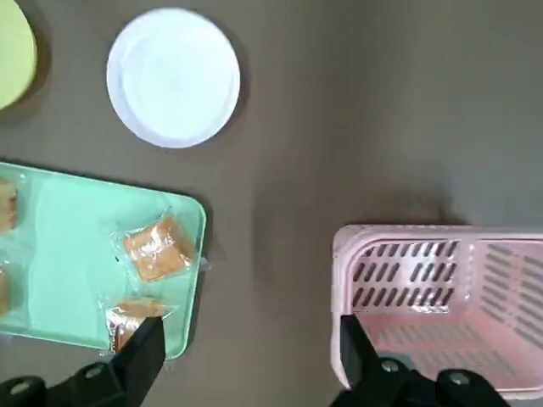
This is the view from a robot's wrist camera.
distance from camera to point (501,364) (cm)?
About 42.2 centimeters.

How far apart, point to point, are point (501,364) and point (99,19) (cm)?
Around 71.3 centimeters, point to point.

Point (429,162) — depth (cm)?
Around 49.0 centimeters.

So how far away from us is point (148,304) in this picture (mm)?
Looks like 504 millimeters.

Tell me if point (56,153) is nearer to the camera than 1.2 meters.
yes

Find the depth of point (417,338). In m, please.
0.475 meters or so.

